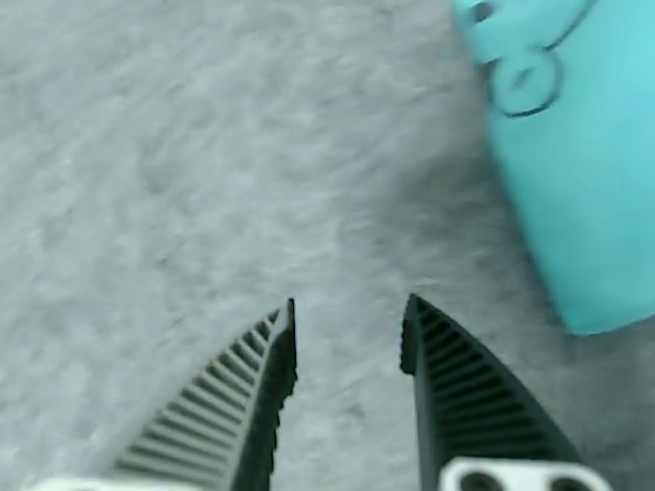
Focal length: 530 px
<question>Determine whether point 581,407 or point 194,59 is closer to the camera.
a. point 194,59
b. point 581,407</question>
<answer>b</answer>
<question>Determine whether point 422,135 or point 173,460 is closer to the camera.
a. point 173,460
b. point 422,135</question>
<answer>a</answer>
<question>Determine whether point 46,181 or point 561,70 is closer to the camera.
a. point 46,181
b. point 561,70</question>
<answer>b</answer>
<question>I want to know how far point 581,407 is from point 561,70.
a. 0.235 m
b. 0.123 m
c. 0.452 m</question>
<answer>b</answer>
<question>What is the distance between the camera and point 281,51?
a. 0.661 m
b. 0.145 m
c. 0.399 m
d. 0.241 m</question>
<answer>d</answer>
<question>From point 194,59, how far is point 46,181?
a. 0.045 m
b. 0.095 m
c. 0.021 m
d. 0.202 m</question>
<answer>b</answer>
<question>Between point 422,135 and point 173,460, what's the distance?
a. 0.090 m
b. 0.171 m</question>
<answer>b</answer>
